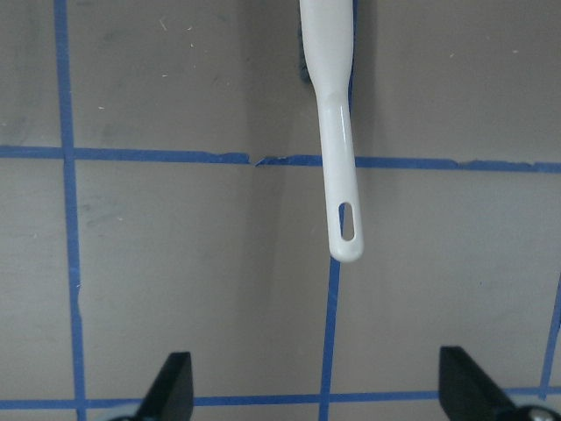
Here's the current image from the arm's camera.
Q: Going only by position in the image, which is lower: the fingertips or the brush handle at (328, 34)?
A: In the image, the fingertips appear lower than the brush handle at (328, 34).
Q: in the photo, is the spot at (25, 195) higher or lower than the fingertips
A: In the photo, the spot at (25, 195) appears higher than the fingertips.
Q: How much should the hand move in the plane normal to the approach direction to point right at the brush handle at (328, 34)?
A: The in-plane displacement from the gripper axis to the brush handle at (328, 34) amounts to 1.9 cm right and 16.8 cm up.
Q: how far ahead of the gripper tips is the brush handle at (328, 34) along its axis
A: The forward offset of the brush handle at (328, 34) from the gripper's fingertips along the gripper's axis is 14.3 cm.
